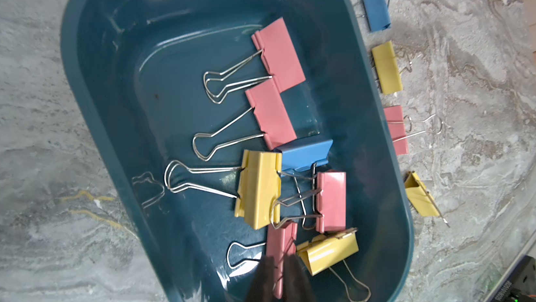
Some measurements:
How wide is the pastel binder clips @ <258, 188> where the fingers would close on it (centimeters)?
3.3 centimeters
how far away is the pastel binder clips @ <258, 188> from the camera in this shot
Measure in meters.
0.152 meters
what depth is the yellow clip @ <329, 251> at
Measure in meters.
0.185 meters
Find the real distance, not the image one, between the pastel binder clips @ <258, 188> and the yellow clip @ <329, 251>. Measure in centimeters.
8.8 centimeters
